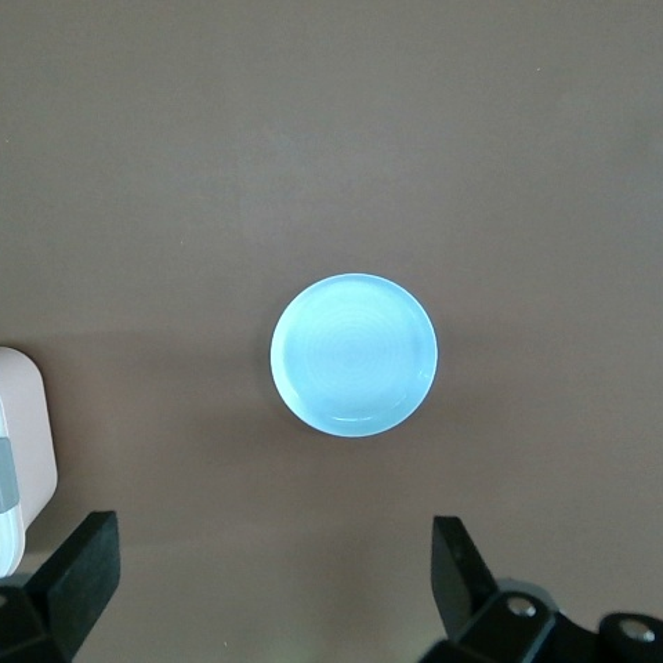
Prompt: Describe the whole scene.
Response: A light blue plate sits alone near the middle of a plain grayish-brown surface. Part of a white object with rounded corners and a gray patch shows at the left edge. Two black gripper fingers reach in from the bottom corners.

Prompt: How far away along the pointing direction is the blue plate at (354, 354) from the gripper fingertips?
Response: Ignoring sideways offset, the blue plate at (354, 354) is ahead of the fingertips along the gripper's axis by 442 millimetres.

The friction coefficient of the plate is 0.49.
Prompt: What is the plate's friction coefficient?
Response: It is 0.49.

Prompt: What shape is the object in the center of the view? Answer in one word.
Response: Round

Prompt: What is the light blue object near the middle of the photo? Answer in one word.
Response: Plate

